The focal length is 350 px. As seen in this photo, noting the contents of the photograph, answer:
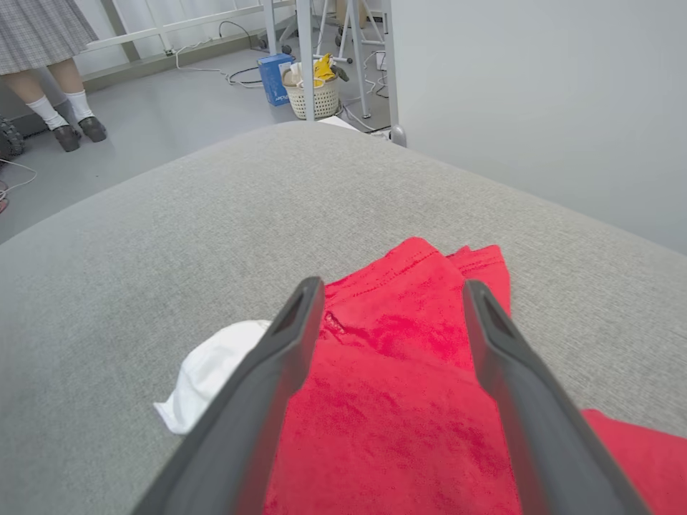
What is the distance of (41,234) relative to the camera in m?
0.433

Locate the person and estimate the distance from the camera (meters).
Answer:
(8,32), 1.716 meters

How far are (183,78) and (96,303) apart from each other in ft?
9.327

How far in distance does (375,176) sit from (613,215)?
0.365 meters

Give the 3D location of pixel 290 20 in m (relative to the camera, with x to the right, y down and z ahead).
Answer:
(-0.395, -1.780, 2.656)

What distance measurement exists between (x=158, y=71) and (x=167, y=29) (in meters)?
0.308

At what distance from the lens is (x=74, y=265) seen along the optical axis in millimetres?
365

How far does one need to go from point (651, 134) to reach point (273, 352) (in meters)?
0.520

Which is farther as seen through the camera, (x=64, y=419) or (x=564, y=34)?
(x=564, y=34)

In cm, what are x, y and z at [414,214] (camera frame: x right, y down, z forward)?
(6.6, -4.0, 32.0)

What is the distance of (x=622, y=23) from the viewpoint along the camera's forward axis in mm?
353

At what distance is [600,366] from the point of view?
0.610ft

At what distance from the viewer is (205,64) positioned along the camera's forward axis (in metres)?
2.872

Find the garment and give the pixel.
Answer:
(388,400)

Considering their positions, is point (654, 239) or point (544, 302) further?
point (654, 239)

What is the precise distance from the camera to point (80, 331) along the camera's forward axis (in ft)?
0.968

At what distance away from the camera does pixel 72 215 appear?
0.451 m

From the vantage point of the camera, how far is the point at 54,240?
41.4cm

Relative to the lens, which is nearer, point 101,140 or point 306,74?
point 306,74
